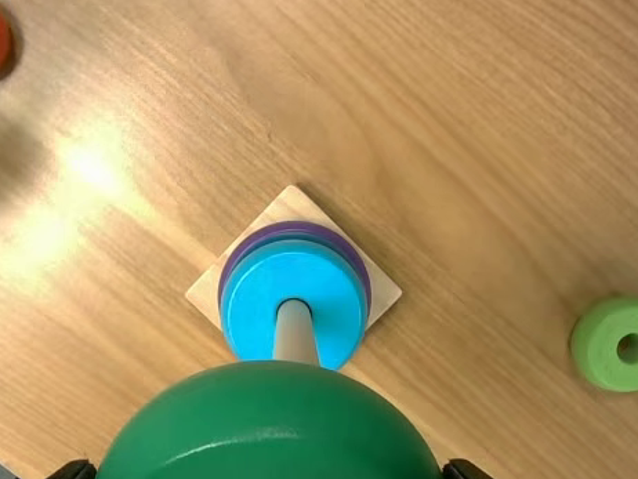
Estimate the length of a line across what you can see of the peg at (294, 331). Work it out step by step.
Physical span ≈ 1.4 cm
Opposite edges: (275, 331), (314, 331)
Span in the image = 314 - 275 = 39 px
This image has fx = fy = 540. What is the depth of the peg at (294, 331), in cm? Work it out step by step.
Depth = focal length × physical span / span in the image = 540 × 1.4 / 39 = 19.4 cm
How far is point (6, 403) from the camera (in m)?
0.323
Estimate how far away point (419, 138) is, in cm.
28.9
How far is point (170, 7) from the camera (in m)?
0.280
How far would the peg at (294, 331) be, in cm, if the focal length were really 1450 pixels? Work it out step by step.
Depth = focal length × physical span / span in the image = 1450 × 1.4 / 39 = 52.1 cm
